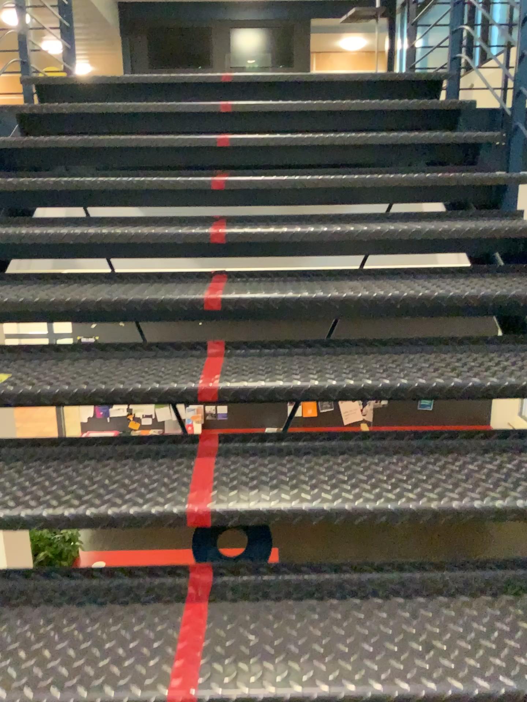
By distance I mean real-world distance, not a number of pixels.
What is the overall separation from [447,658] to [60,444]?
0.99 metres

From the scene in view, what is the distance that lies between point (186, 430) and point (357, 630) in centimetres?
59

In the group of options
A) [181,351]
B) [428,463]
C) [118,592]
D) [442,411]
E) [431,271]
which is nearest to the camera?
[118,592]

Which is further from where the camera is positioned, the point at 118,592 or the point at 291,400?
the point at 291,400

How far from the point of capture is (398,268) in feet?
6.45

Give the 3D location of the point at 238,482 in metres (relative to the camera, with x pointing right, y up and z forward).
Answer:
(-0.05, -0.31, 1.29)

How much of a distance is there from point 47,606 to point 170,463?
0.39 meters

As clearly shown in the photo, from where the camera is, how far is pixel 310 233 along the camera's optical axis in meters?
2.13

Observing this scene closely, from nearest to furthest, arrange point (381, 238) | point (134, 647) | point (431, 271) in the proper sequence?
point (134, 647), point (431, 271), point (381, 238)

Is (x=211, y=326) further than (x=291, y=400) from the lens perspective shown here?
Yes

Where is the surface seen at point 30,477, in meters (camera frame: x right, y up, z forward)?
(-0.53, -0.30, 1.32)

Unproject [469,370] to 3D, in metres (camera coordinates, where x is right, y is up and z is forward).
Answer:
(0.56, -0.07, 1.56)

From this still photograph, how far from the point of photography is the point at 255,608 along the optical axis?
3.70ft

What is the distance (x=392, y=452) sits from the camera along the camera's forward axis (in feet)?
4.66

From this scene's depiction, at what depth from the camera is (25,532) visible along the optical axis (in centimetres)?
120

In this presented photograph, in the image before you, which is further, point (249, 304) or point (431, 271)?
point (431, 271)

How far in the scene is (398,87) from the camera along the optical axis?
2791 millimetres

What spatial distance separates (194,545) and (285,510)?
22 cm

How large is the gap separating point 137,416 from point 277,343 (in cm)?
50

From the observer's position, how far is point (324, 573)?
123cm

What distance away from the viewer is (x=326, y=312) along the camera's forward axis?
5.76 ft

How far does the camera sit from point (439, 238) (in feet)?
6.82

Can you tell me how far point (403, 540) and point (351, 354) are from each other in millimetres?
577
